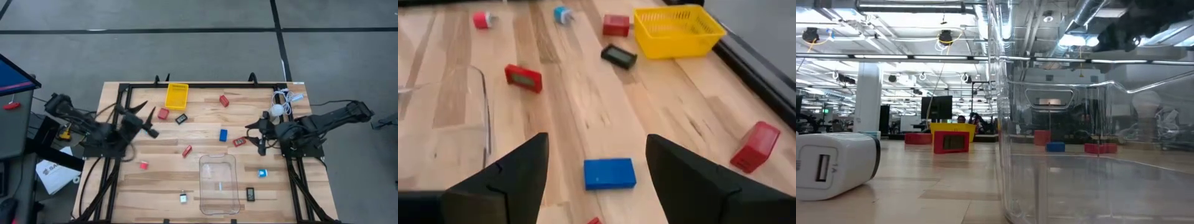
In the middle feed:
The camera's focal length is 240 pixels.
Width across the blue block at column 609, row 173, please. Use cm. -> Roughly 3.8 centimeters
How far does the blue block at column 609, row 173 extend at its longest? Use cm. -> Roughly 6.2 centimeters
How much distance separates the camera from the blue block at column 609, row 173? Use cm. -> Roughly 30.1 centimeters
